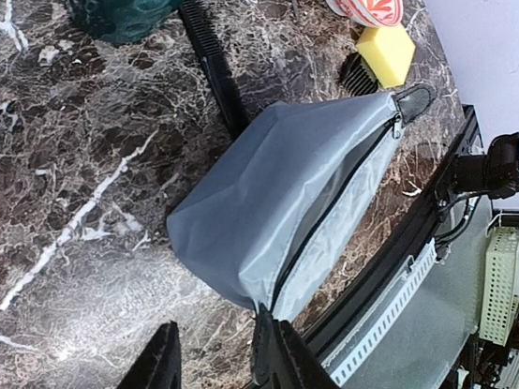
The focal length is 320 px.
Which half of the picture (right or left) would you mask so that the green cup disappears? left
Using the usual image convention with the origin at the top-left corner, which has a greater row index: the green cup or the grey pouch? the grey pouch
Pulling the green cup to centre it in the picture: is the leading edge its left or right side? right
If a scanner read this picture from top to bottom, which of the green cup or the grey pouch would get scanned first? the green cup
